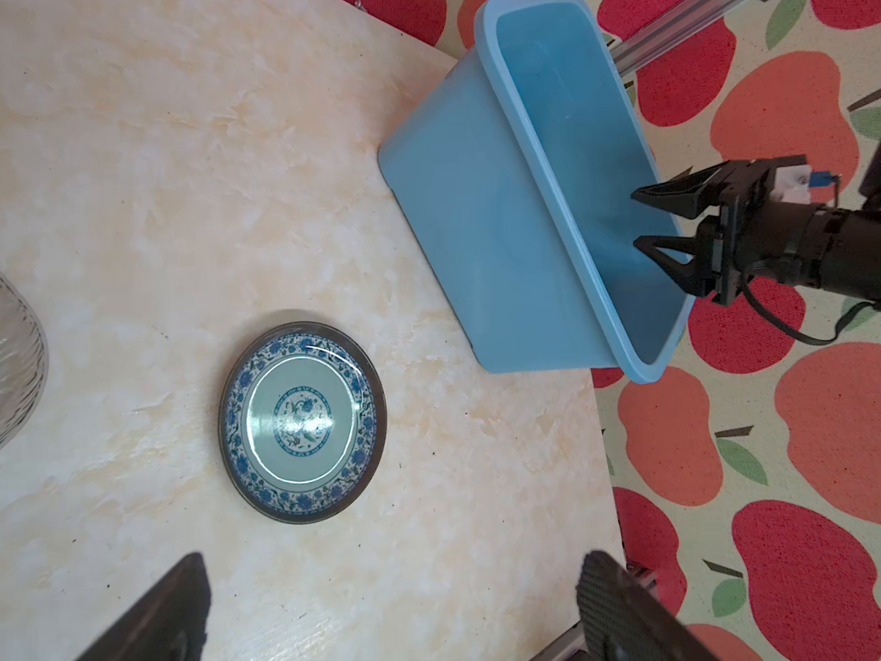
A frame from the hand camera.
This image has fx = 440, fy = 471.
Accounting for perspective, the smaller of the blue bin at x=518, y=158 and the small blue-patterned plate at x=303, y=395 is the small blue-patterned plate.
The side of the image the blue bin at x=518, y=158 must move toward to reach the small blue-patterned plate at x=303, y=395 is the left.
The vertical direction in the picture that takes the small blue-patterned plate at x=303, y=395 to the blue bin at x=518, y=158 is up.
